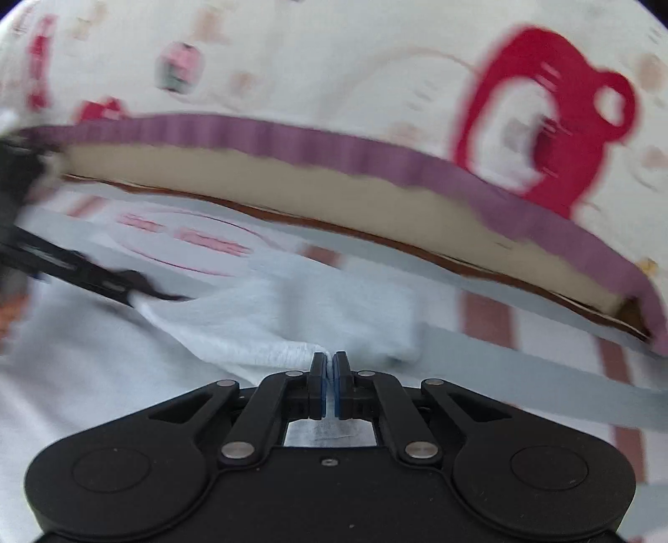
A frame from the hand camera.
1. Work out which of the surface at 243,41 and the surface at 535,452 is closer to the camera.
surface at 535,452
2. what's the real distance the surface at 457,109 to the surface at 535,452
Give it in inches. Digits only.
11.5
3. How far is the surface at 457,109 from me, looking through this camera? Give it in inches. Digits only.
9.6
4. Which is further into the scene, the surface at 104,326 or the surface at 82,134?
surface at 82,134
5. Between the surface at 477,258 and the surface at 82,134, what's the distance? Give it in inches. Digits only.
28.6
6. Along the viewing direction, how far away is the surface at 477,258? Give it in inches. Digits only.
13.9
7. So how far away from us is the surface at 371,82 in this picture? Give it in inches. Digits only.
10.3
